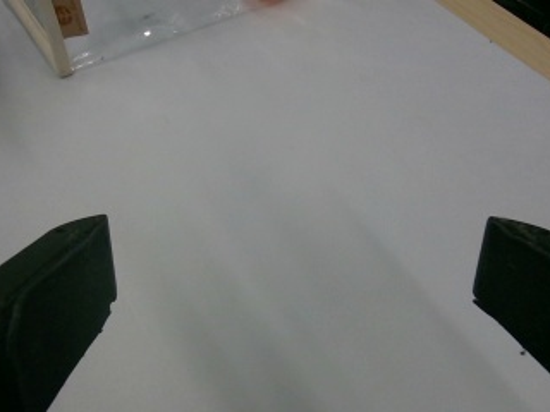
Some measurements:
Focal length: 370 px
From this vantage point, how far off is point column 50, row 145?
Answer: 242 millimeters
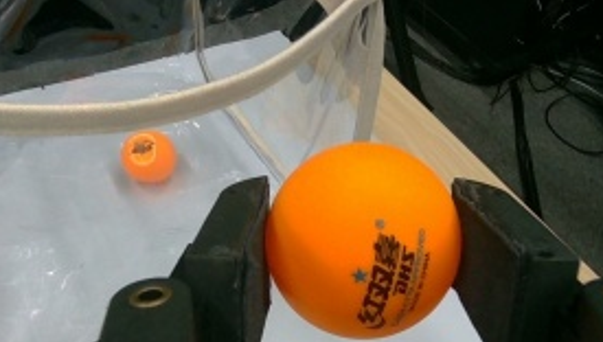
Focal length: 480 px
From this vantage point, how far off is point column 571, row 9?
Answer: 1652 millimeters
